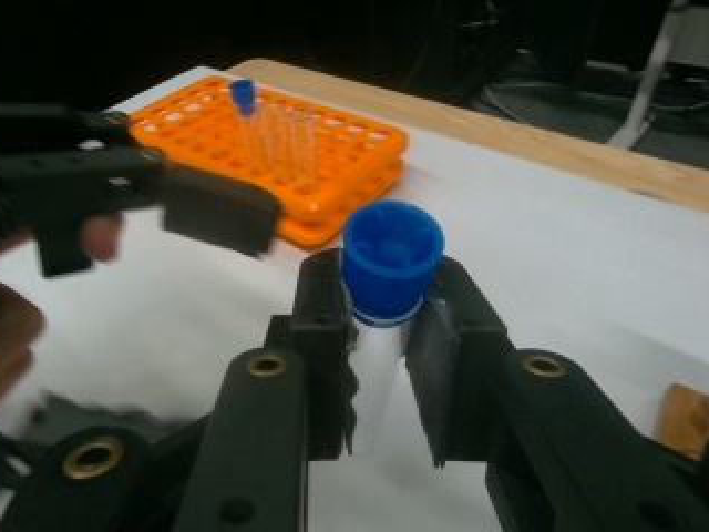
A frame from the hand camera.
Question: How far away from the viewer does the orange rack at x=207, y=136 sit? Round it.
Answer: 0.40 m.

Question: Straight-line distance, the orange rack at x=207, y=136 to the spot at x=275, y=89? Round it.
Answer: 0.23 m.

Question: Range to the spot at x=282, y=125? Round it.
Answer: 0.31 m.

